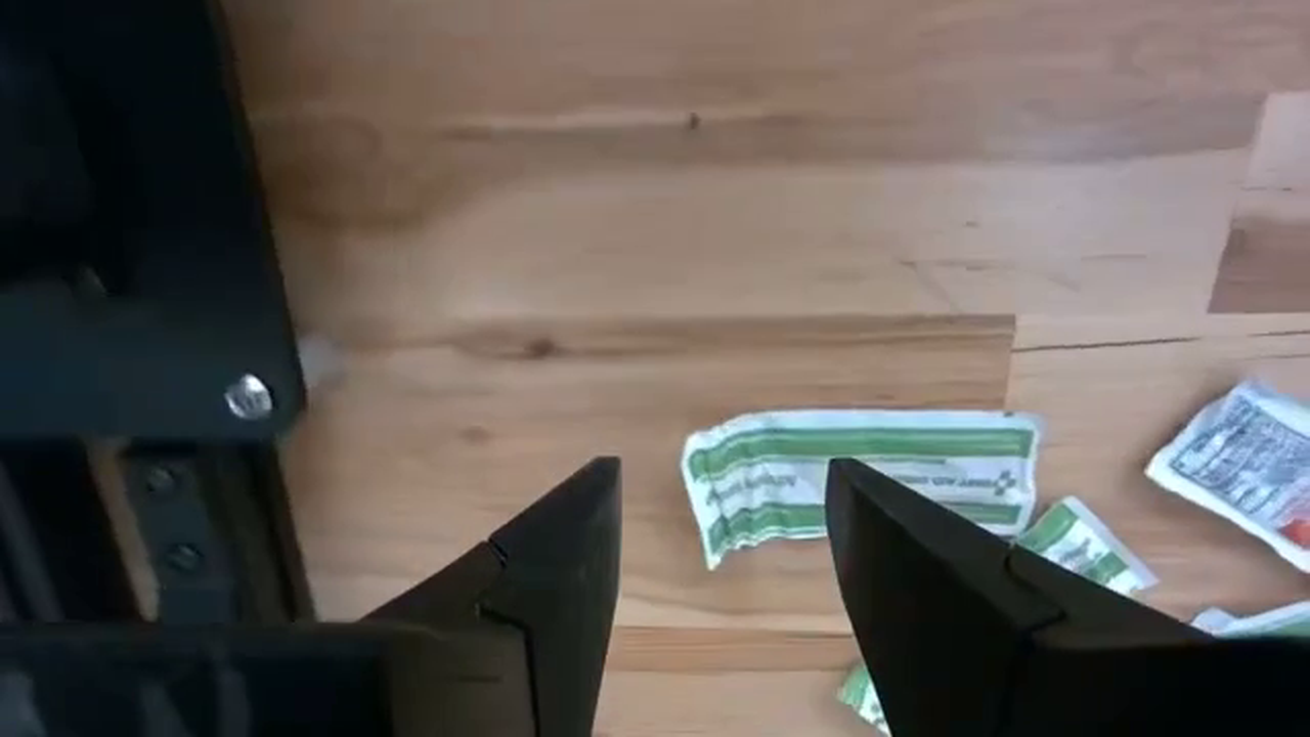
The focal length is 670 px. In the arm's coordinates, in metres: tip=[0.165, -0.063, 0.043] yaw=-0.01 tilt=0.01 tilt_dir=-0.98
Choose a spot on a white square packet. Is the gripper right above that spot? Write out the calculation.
White square packet: pixel (1239, 455)
Going straight down, the gripper lands at: (703, 380)
Error right in the picture ≈ 0.125 m
Error up in the picture ≈ -0.016 m
Picture right, in the arm's axes = (cos(yaw), sin(yaw)) = (cos(-0.01), sin(-0.01)) = (1.000, -0.010)
Picture up, in the arm's axes = (-sin(yaw), cos(yaw)) = (0.010, 1.000)
Move = error right × picture right + error up × picture up = 0.125 × (1.000, -0.010) + (-0.016) × (0.010, 1.000) = (0.125, -0.017) m
Goal = tip + move = (0.165, -0.063) + (0.125, -0.017) = (0.290, -0.080) m
Distance to move = √(0.125² + (-0.017)²) = 0.126 m
Lined up (within 0.02 m)? 0.126 ≥ 0.02, so no
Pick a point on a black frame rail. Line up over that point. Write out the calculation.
Black frame rail: pixel (123, 308)
Going straight down, the gripper lands at: (703, 380)
Error right in the picture ≈ -0.122 m
Error up in the picture ≈ 0.023 m
Picture right, in the arm's axes = (cos(yaw), sin(yaw)) = (cos(-0.01), sin(-0.01)) = (1.000, -0.010)
Picture up, in the arm's axes = (-sin(yaw), cos(yaw)) = (0.010, 1.000)
Move = error right × picture right + error up × picture up = -0.122 × (1.000, -0.010) + 0.023 × (0.010, 1.000) = (-0.122, 0.024) m
Goal = tip + move = (0.165, -0.063) + (-0.122, 0.024) = (0.043, -0.039) m
Distance to move = √((-0.122)² + 0.024²) = 0.124 m
Lined up already (within 0.02 m)? 0.124 ≥ 0.02, so no
